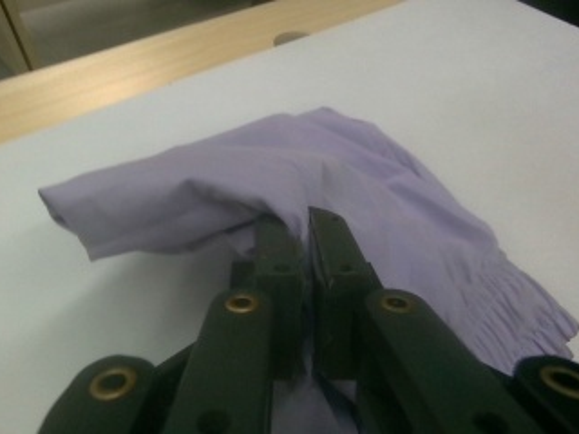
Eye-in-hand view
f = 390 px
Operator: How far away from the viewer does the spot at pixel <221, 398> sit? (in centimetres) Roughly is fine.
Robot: 5
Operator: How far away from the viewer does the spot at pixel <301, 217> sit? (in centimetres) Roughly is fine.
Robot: 11
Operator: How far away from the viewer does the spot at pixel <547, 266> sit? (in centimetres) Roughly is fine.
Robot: 23
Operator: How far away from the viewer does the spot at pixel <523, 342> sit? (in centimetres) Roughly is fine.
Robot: 18
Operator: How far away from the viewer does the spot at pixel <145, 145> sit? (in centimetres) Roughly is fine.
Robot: 24
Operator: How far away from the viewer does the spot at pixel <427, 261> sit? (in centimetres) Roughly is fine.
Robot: 18
